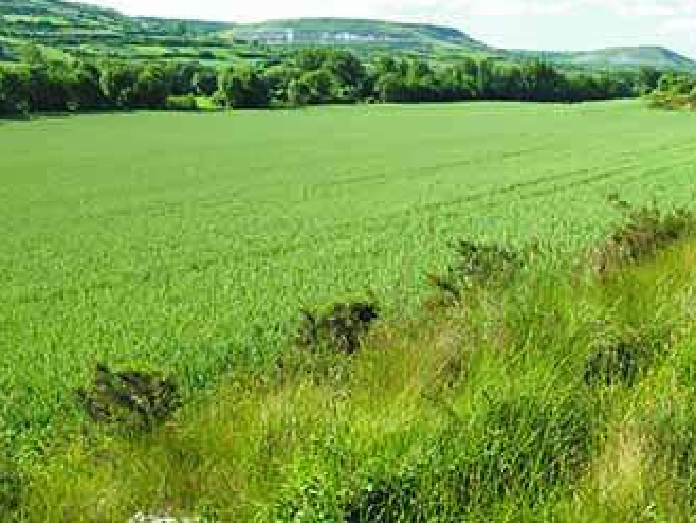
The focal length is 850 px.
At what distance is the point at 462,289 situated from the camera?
311 inches

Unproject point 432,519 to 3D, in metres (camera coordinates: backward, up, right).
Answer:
(-3.21, -0.96, 0.32)

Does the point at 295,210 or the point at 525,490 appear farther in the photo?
the point at 295,210

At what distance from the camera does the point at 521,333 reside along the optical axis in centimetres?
560

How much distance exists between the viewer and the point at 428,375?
5.12 m

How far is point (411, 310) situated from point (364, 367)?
102 inches

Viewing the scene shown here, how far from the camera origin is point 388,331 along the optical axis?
676 centimetres

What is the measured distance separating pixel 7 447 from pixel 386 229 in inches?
637

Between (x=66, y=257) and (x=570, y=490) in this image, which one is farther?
(x=66, y=257)

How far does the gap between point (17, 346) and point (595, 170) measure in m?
29.1

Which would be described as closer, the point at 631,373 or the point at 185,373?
the point at 631,373

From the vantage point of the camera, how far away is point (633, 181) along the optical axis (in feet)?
107

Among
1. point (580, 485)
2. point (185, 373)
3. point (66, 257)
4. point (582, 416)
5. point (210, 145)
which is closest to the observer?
point (580, 485)

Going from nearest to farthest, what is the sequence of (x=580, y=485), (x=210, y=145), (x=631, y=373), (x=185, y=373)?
1. (x=580, y=485)
2. (x=631, y=373)
3. (x=185, y=373)
4. (x=210, y=145)

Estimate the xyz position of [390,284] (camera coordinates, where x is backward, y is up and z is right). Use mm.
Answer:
(-15377, -415, 776)

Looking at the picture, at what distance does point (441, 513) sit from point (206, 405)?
2543 millimetres

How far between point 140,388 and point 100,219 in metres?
22.7

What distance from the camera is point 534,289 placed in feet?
22.5

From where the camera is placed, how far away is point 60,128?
71.0 metres

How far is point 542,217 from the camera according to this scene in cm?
2373

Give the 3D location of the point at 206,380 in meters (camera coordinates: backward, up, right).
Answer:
(-9.70, -1.30, -1.55)

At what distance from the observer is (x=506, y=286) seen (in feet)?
24.3

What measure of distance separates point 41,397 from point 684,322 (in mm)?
6935
